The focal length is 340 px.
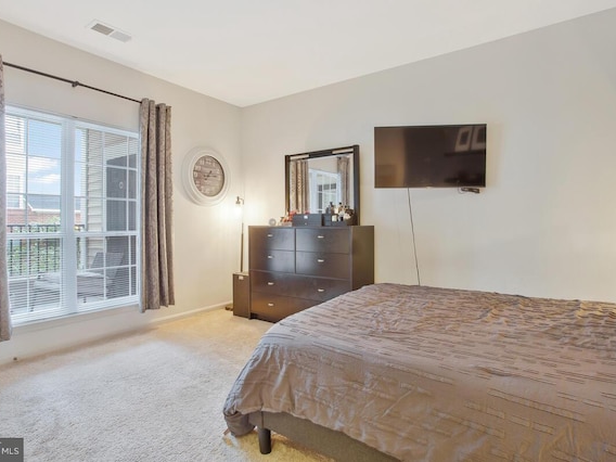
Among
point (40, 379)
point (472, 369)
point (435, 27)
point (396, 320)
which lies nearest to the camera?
point (472, 369)

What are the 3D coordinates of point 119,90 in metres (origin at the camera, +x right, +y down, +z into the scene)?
(-1.97, -1.47, 3.48)

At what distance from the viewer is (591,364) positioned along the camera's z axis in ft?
4.25

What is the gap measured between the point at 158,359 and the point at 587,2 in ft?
14.3

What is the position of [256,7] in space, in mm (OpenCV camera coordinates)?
(-391, -1692, 2550)

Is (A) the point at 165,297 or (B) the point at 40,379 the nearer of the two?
(B) the point at 40,379

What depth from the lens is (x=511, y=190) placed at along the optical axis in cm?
306

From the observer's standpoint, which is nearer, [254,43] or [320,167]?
[254,43]

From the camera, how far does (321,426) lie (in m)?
1.48

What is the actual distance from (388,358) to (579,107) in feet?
9.07

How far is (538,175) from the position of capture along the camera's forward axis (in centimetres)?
294

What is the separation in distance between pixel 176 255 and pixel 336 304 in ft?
8.30

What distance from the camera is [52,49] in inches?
117

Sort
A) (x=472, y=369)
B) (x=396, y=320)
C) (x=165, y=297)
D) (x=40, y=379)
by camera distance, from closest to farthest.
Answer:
1. (x=472, y=369)
2. (x=396, y=320)
3. (x=40, y=379)
4. (x=165, y=297)

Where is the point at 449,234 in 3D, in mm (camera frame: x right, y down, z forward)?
(1372, 36, 3350)

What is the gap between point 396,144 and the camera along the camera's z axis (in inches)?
129

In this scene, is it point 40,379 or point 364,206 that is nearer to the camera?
point 40,379

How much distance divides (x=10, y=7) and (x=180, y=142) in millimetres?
1819

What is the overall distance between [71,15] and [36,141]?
111 centimetres

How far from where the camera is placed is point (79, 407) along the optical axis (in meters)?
2.08

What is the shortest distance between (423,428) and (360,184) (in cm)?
291

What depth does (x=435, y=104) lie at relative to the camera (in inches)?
134

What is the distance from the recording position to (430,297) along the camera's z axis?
8.14 feet
